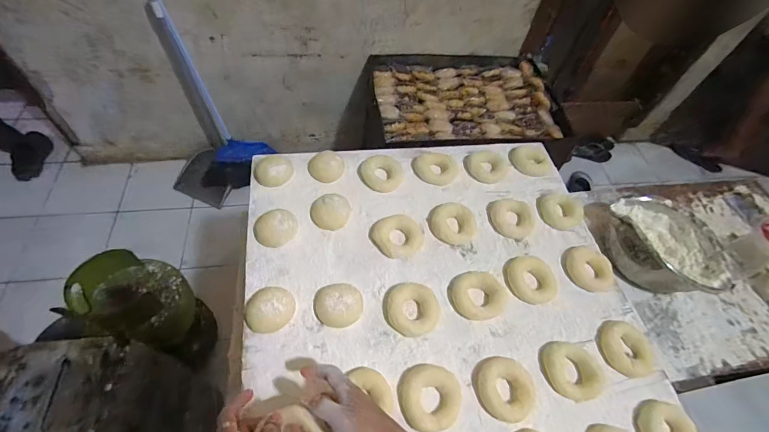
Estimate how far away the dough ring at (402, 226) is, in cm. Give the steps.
Endpoints: (368, 235), (423, 235)
Real span ≈ 8.7 cm
Apparent span = 423 - 368 = 55 px
Focal length ≈ 360 px
Distance = focal length × real span / apparent span = 360 × 8.7 / 55 = 56.9 cm
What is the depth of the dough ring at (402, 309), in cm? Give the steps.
Endpoints: (382, 309), (440, 309)
Real span ≈ 8.3 cm
Apparent span = 440 - 382 = 58 px
Distance = focal length × real span / apparent span = 360 × 8.3 / 58 = 51.5 cm
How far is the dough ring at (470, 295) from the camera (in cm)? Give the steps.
Endpoints: (447, 296), (507, 296)
Real span ≈ 8.8 cm
Apparent span = 507 - 447 = 60 px
Distance = focal length × real span / apparent span = 360 × 8.8 / 60 = 52.8 cm
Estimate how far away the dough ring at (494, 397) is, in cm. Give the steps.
Endpoints: (504, 357), (504, 422)
Real span ≈ 8.4 cm
Apparent span = 422 - 357 = 65 px
Distance = focal length × real span / apparent span = 360 × 8.4 / 65 = 46.5 cm
